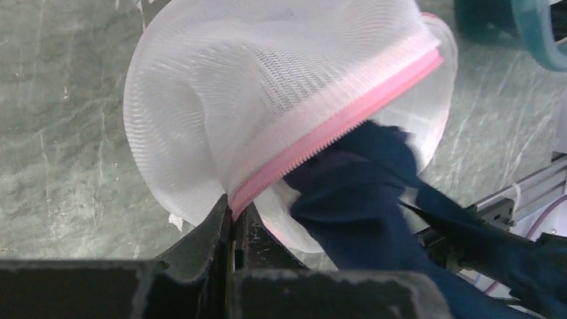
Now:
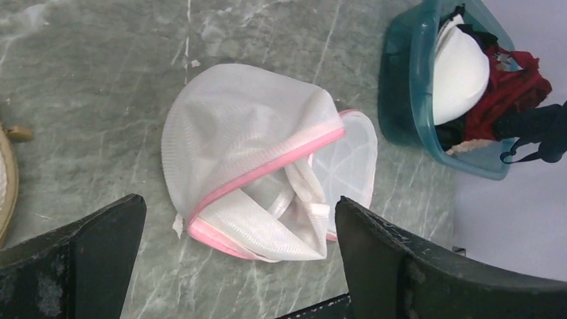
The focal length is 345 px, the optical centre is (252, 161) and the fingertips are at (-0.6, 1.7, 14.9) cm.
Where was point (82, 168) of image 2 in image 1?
[27, 183]
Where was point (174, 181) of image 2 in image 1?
[153, 175]
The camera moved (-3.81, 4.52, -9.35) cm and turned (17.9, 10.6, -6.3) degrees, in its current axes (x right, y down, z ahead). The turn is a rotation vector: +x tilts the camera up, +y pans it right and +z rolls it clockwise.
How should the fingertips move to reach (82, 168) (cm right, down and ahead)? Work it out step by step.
Match in image 1: (27, 183)
Lens distortion: small
With the camera's turn undone = (27, 183) rotated by (-17.9, -10.6, 6.3) degrees = (-107, 275)
Disparity in x = -107 − 82 = -189 px
Pixels from centre = -107 − 252 = -359 px
Depth = (focal length × move right − pixels from centre × move ahead) / disparity = (345 × (-3.81) − (-359) × (-9.35)) / (-189) = (-1314.45 − 3356.65) / (-189) = -4671.1 / (-189) = 24.7 cm
Right of the camera = (x − centre x) × depth / focal length = (82 − 252) × 24.7 / 345 = -12.2 cm
Down from the camera = (y − centre y) × depth / focal length = (168 − 161) × 24.7 / 345 = 0.5 cm
Offset = (right, down, depth) − fingertips = (-12.2, 0.5, 24.7) − (-0.6, 1.7, 14.9) = (-11.6, -1.2, 9.8) cm
Between the fingers? no
